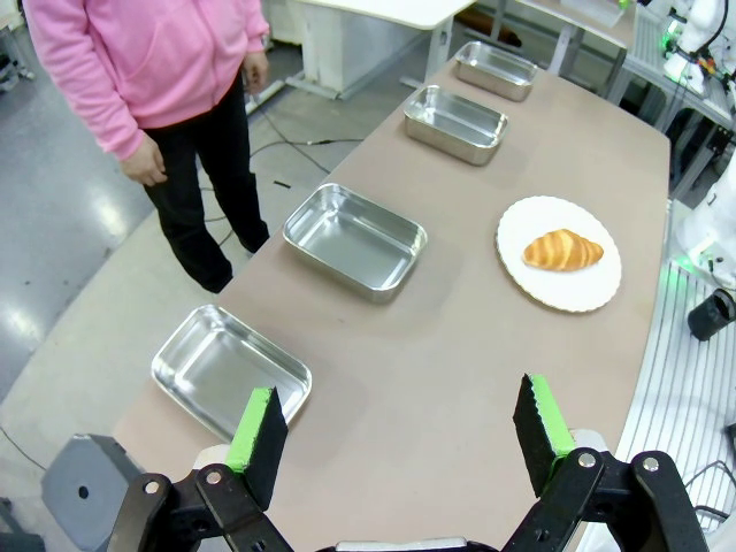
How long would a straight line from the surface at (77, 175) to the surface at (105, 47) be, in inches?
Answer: 69 in.
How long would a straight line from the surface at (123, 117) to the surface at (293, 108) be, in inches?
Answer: 63 in.
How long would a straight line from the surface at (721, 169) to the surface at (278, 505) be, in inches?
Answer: 126 in.
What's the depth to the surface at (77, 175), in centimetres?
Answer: 189 cm.
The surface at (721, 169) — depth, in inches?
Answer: 81 in.
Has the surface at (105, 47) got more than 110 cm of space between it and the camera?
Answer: No.
